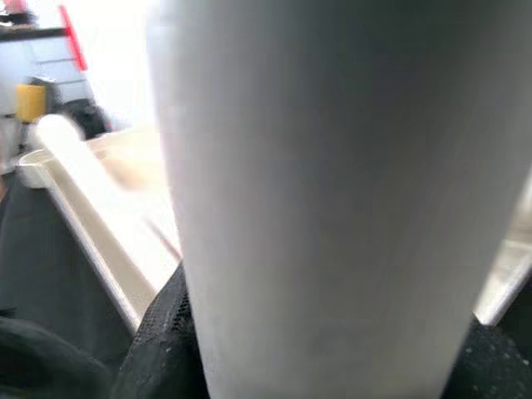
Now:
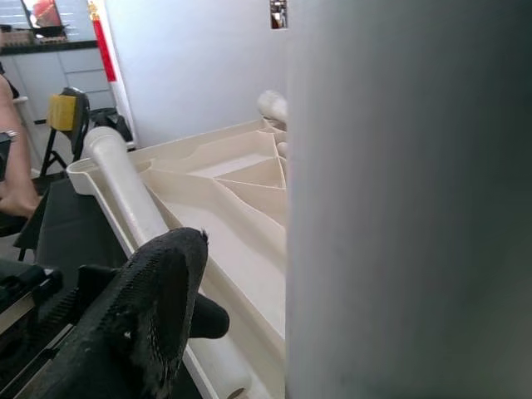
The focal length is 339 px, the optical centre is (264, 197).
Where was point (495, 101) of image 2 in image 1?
out of view
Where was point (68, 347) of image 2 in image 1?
on the gripper
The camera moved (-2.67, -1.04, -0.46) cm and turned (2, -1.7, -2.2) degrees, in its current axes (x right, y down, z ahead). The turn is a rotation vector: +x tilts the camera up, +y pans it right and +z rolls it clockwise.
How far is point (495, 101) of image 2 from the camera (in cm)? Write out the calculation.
Match in image 1: out of view, so can't triangulate
Depth by eye ≈ 4.6 cm
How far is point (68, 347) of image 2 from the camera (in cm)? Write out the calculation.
Match in image 1: it moves with the camera, so can't triangulate
Depth by eye ≈ 5.5 cm
